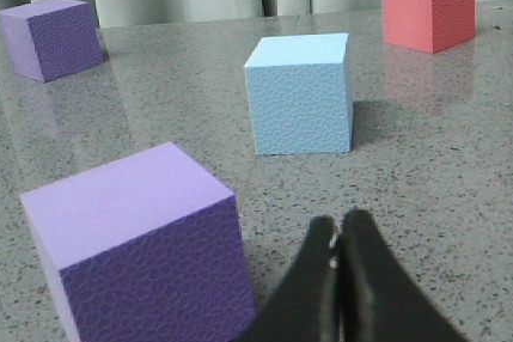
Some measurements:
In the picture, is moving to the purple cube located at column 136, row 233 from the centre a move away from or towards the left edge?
towards
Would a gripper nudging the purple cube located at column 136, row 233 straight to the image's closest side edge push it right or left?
left
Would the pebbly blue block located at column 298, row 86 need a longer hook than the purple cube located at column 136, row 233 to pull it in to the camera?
yes
